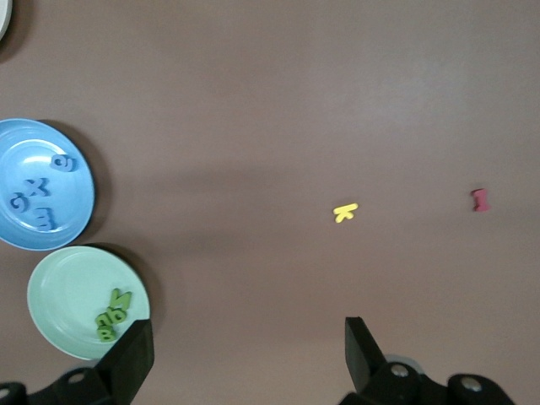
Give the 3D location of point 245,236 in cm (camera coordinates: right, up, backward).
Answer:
(-4.1, -5.0, -49.9)

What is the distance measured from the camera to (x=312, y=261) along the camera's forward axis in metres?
0.500

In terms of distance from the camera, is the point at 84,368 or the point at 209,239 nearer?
the point at 84,368

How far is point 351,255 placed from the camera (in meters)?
0.494

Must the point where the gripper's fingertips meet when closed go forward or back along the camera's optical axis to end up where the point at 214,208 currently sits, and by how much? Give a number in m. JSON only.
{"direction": "forward", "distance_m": 0.329}

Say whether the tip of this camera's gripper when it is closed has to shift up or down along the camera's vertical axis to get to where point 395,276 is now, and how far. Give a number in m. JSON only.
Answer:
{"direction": "down", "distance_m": 0.051}

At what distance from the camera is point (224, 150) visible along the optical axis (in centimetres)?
47.4

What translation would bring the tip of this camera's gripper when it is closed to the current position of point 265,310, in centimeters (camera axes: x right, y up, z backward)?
(0.1, -11.0, -35.8)

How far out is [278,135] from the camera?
465mm

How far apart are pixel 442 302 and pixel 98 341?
0.563 meters

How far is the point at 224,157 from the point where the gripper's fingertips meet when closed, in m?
0.342

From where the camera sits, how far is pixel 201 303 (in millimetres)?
526

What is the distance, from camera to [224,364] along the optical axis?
54.8cm

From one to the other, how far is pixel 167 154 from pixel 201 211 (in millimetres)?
97

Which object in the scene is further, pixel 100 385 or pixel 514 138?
pixel 514 138

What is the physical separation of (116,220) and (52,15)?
0.301m

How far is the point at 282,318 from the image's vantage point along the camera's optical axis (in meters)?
0.523

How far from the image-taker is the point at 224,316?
0.529 m

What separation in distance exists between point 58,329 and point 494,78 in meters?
0.761

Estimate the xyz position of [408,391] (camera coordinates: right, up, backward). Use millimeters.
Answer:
(40, -55, -94)

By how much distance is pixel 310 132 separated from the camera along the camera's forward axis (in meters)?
0.461

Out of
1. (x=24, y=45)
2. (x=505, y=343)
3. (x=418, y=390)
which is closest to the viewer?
(x=418, y=390)

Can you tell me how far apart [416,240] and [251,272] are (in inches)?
9.95

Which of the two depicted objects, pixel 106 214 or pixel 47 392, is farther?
pixel 106 214

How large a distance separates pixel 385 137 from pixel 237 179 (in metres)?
0.218

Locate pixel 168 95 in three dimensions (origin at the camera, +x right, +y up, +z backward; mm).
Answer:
(-147, 154, -463)

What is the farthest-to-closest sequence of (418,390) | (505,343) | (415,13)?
1. (505,343)
2. (415,13)
3. (418,390)
